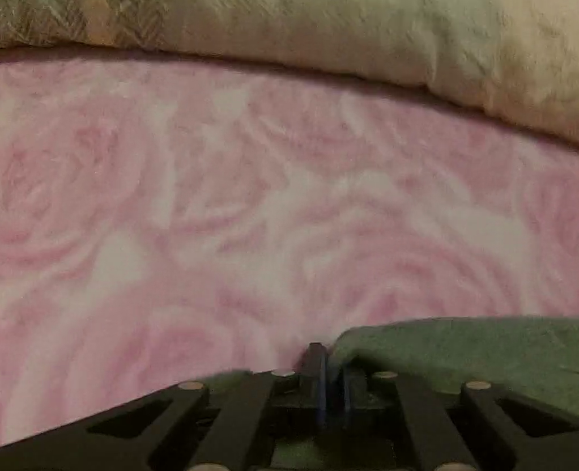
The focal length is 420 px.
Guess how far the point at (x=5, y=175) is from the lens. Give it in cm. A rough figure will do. Approx. 19 cm.
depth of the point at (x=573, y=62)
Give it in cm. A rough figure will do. Approx. 25 cm.
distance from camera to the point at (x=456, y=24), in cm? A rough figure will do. Approx. 24 cm.
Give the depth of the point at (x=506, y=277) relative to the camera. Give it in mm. Approx. 199 mm.
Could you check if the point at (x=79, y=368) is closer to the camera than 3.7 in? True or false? False.
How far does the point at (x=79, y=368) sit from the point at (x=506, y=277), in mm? Approx. 204 mm.
